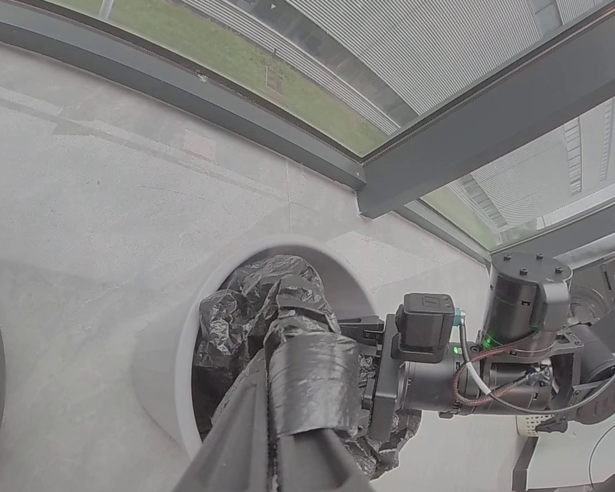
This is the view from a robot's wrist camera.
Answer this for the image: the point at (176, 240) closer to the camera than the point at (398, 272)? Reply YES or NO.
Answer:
YES
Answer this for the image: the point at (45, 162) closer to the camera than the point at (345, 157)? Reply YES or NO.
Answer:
YES
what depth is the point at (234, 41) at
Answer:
17.2 inches
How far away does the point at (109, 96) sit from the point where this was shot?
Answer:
15.6 inches
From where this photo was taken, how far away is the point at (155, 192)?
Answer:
16.5 inches
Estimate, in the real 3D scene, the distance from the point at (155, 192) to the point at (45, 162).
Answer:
7.0 inches
